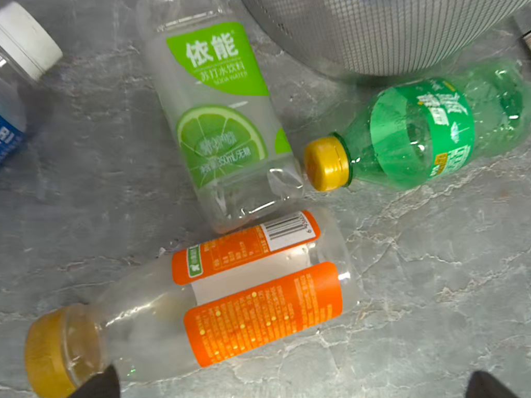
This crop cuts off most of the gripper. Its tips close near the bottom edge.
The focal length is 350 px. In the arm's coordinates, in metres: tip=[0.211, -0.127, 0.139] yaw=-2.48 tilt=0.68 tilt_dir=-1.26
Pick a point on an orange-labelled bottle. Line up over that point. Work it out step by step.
Orange-labelled bottle: pixel (209, 300)
Spot straight below the gripper: (239, 337)
Offset right in the image ≈ -0.015 m
Offset up in the image ≈ 0.017 m
Image right, in the arm's axes = (cos(yaw), sin(yaw)) = (cos(-2.48), sin(-2.48)) = (-0.789, -0.614)
Image up, in the arm's axes = (-sin(yaw), cos(yaw)) = (0.614, -0.789)
Move = offset right × image right + offset up × image up = -0.015 × (-0.789, -0.614) + 0.017 × (0.614, -0.789) = (0.022, -0.004) m
Target = tip + move = (0.211, -0.127) + (0.022, -0.004) = (0.233, -0.131) m
Distance to move = √(0.022² + (-0.004)²) = 0.022 m
Lined up to begin with (within 0.02 m)? 0.022 ≥ 0.02, so no
